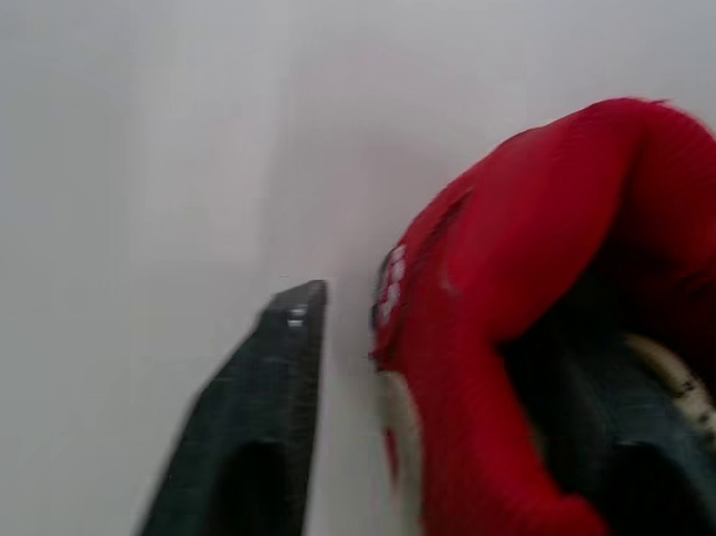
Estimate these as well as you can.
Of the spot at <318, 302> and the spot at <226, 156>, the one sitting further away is the spot at <226, 156>.
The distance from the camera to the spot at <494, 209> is 0.062 m.
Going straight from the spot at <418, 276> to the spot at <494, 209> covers 0.017 m.
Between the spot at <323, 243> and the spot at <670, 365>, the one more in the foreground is the spot at <670, 365>.
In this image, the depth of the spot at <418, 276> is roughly 0.075 m.
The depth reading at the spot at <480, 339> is 0.060 m.
